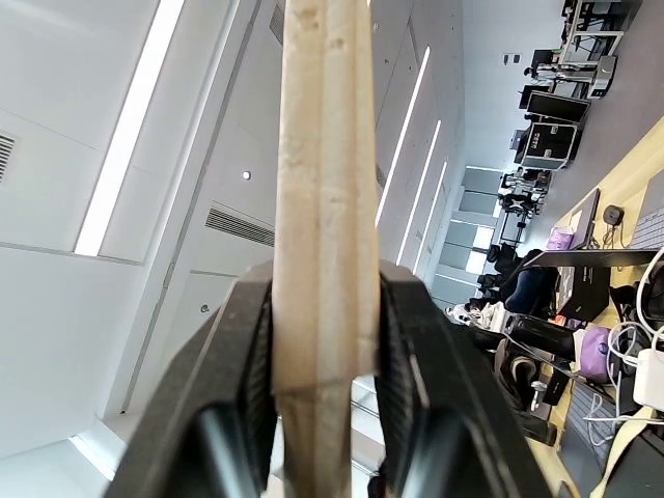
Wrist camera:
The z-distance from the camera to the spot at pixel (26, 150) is 49.1 in.
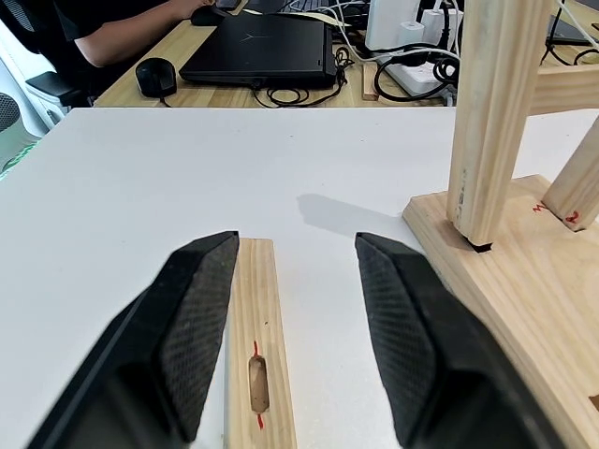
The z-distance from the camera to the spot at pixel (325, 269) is 9.3 in.
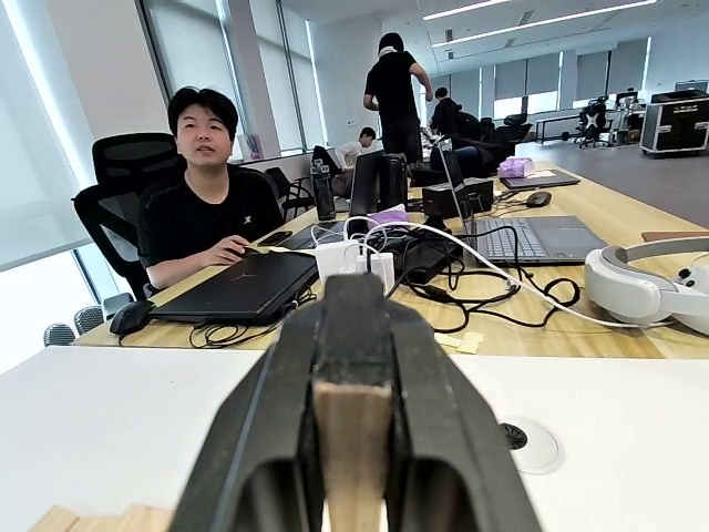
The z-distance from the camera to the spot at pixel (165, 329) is 23.8 in.
